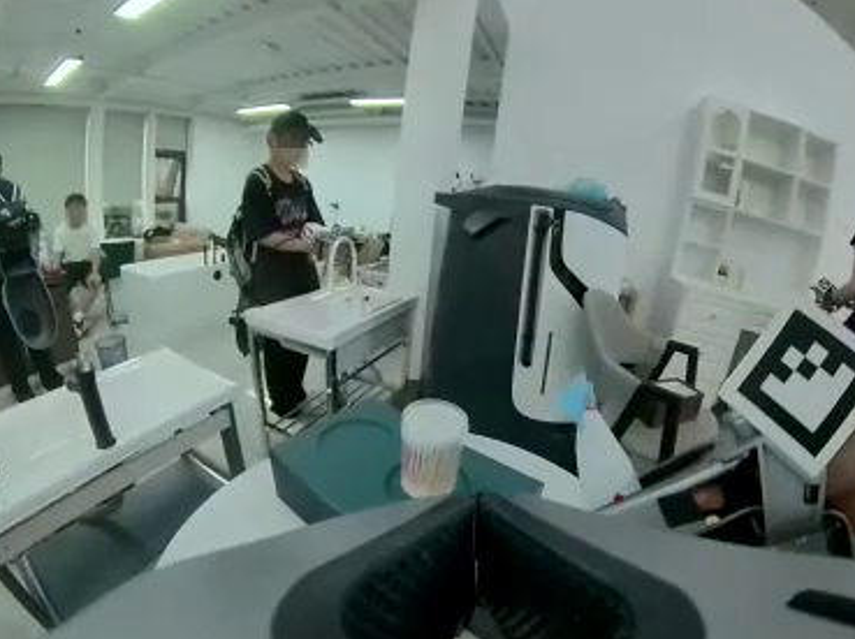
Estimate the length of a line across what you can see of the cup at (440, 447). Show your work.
Actual size: about 5.2 cm
Edges: (402, 447), (462, 447)
Size in pixels = 462 - 402 = 60 px
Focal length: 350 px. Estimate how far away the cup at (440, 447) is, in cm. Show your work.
Depth = focal length * actual size / size in pixels = 350 * 5.2 / 60 = 30.3 cm
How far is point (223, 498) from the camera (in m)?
0.323
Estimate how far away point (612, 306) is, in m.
1.184
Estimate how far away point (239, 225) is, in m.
1.544
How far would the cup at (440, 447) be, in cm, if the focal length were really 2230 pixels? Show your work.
Depth = focal length * actual size / size in pixels = 2230 * 5.2 / 60 = 193.3 cm
